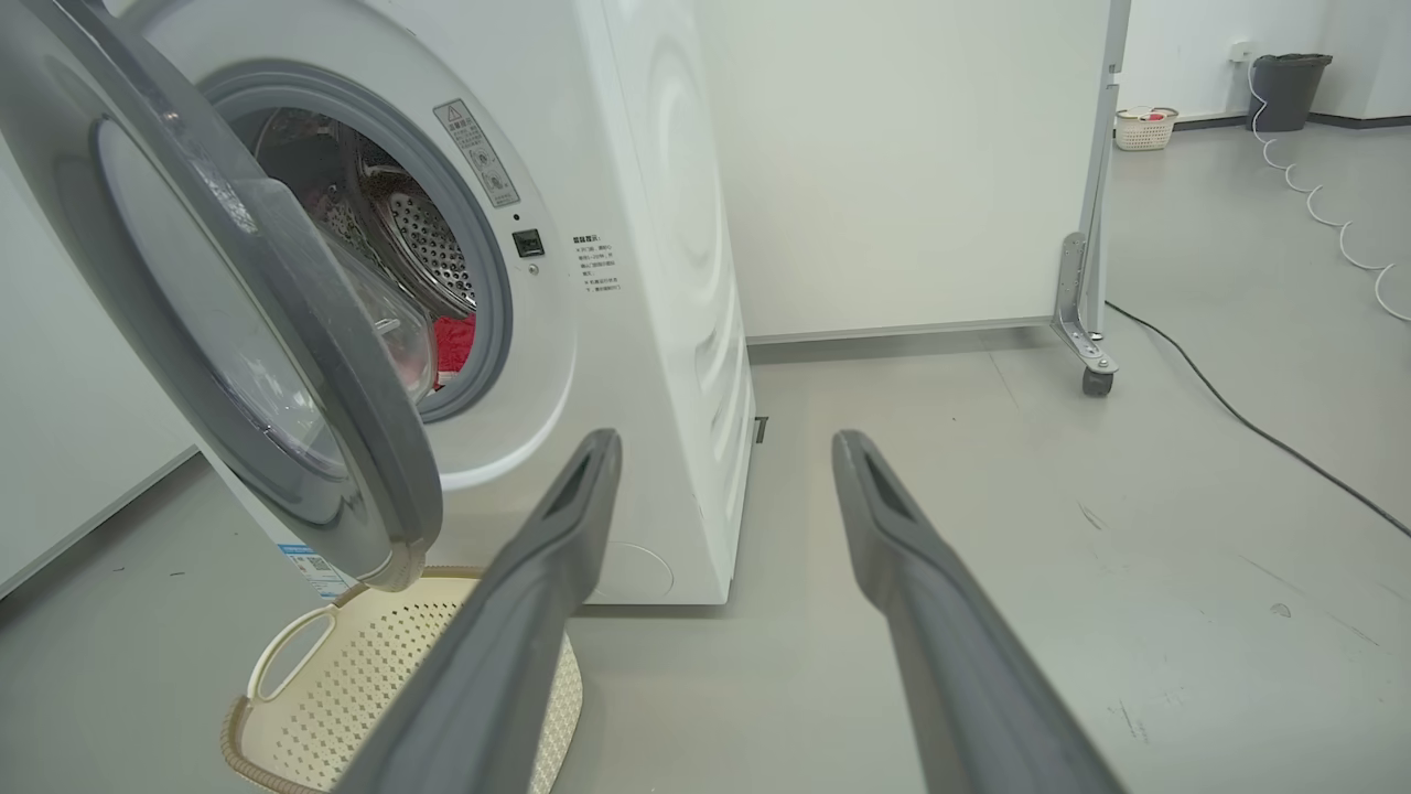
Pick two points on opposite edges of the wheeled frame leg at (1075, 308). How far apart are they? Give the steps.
True size: about 25.2 cm
Edges: (1061, 250), (1097, 395)
Size in the image = sqrt((1097 - 1061)^2 + (395 - 250)^2) = 149 px
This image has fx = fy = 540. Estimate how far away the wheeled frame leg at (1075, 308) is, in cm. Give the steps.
Depth = focal length * true size / size in the image = 540 * 25.2 / 149 = 91.3 cm
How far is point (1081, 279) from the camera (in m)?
0.897
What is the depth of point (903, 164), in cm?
86.5
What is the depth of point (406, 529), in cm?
33.4
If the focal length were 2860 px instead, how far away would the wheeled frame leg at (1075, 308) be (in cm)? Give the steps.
Depth = focal length * true size / size in the image = 2860 * 25.2 / 149 = 483.7 cm
